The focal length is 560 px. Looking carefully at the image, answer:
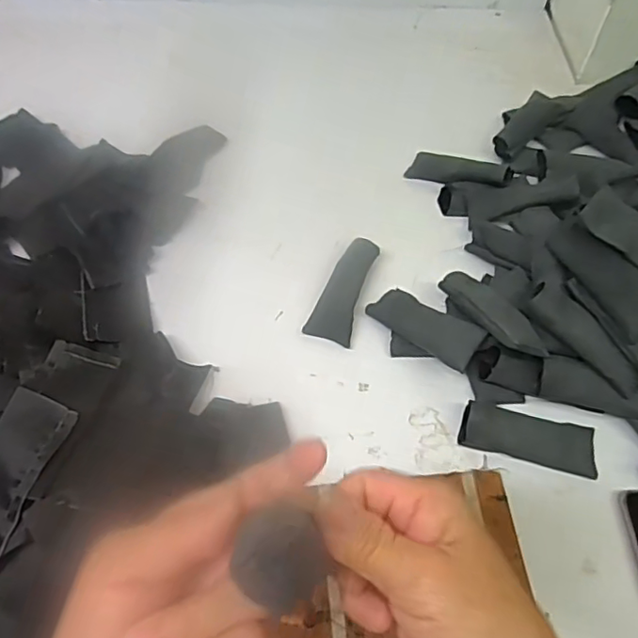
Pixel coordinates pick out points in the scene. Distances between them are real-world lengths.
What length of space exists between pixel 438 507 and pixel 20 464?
305 mm

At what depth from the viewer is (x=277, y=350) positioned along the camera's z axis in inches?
19.61

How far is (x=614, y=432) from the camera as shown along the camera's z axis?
0.465m

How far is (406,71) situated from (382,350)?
17.38 inches

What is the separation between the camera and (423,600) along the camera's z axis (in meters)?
0.203

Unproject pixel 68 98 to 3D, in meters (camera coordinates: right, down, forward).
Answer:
(-0.300, -0.264, 0.676)

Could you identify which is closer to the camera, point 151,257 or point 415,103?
point 151,257

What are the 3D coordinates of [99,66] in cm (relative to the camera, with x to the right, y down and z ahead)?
(-27.8, -31.9, 71.4)

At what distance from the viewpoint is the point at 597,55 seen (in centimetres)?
69.9

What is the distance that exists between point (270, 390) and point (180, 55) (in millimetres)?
493

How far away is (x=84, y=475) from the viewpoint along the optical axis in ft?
1.265

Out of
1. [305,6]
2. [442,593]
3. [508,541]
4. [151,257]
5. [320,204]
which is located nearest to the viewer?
[442,593]

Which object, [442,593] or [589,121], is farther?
[589,121]

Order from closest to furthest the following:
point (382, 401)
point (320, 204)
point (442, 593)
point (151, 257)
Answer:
1. point (442, 593)
2. point (382, 401)
3. point (151, 257)
4. point (320, 204)

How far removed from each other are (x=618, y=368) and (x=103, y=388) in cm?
39.8

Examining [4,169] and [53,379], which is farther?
[4,169]

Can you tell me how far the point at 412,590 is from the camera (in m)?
0.205

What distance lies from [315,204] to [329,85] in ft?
0.701

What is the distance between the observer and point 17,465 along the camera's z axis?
0.390 metres

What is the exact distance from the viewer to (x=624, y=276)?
429 millimetres

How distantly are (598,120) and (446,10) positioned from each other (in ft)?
0.958

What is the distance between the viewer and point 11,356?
43.1 centimetres

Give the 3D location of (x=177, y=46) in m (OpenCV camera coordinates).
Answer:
(-0.186, -0.357, 0.740)
